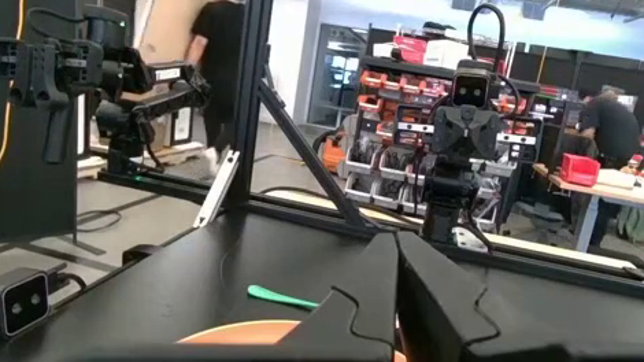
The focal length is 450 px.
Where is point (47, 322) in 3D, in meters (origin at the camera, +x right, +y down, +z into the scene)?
(-0.247, 0.128, 0.416)

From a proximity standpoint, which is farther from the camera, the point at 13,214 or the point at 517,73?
the point at 517,73

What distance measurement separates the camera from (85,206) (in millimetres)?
2884

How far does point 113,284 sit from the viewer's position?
49.3 cm

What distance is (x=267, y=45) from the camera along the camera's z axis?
0.75 m

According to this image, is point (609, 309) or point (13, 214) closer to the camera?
point (609, 309)

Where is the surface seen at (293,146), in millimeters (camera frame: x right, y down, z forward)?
(-46, -59, 756)

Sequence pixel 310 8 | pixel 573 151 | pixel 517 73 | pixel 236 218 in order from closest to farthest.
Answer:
pixel 236 218
pixel 573 151
pixel 517 73
pixel 310 8

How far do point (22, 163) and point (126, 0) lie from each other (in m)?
3.43

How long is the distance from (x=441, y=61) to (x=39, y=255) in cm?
227.8

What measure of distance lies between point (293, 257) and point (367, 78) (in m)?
1.89

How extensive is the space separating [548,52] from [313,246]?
4.27 m

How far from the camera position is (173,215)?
117.33 inches

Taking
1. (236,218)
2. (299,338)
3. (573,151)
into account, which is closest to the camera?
(299,338)

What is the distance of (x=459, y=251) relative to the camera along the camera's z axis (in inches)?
28.19

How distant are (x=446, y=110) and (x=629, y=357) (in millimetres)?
543

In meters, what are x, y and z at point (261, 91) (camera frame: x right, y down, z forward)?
(-0.100, -0.149, 0.746)

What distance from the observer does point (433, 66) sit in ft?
7.70

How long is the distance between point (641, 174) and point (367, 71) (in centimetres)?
161.2

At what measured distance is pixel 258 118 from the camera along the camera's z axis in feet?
2.52

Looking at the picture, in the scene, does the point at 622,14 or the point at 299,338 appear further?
the point at 622,14

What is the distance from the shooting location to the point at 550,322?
549mm

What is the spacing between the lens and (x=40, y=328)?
408mm
